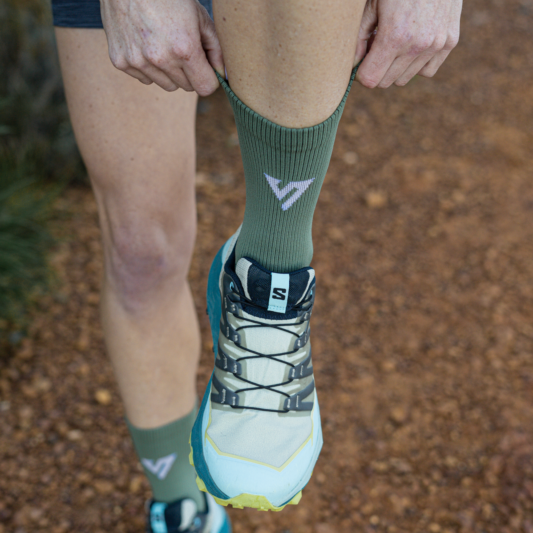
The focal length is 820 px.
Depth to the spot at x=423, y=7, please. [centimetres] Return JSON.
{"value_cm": 60.2}
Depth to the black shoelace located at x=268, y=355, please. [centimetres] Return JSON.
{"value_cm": 70.8}
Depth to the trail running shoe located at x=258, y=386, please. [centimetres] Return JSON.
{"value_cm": 70.9}
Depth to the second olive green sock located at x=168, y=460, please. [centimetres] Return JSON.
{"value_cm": 84.2}
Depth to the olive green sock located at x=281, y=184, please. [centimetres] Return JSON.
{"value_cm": 65.3}
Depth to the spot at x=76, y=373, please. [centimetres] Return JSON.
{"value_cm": 113.2}
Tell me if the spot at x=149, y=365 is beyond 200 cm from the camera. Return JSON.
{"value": false}
